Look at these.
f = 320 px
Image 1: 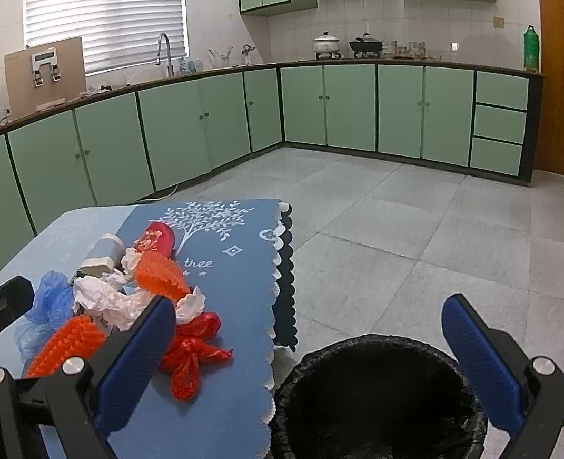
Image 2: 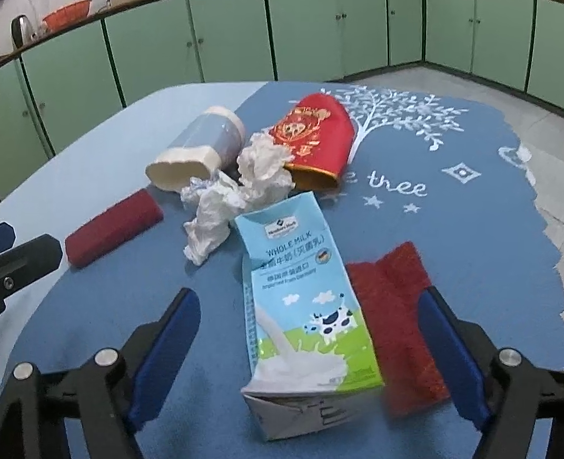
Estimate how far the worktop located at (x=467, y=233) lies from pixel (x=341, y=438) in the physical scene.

Close to 0.5 ft.

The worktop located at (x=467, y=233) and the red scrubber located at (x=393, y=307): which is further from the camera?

The worktop sits farther back.

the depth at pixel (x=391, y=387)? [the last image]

Around 0.4 ft.

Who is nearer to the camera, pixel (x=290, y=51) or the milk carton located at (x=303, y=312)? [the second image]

The milk carton located at (x=303, y=312) is closer.

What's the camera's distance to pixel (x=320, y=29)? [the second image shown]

5.3 ft from the camera.

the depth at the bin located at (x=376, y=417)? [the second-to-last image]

1.9 ft or so.

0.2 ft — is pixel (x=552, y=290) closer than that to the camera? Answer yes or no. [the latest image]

no

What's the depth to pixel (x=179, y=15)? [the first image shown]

Approximately 7.2 ft.

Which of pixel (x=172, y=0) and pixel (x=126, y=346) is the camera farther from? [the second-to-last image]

Pixel (x=172, y=0) sits farther back.

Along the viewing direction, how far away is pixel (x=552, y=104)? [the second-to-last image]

Roughly 5.4 ft from the viewpoint.

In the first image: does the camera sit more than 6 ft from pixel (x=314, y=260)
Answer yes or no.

no

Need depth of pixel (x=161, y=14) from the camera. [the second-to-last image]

6.8 ft, roughly.

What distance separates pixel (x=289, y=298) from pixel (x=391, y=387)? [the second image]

I get 0.2 ft.

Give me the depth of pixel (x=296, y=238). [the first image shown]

About 4.8 ft from the camera.

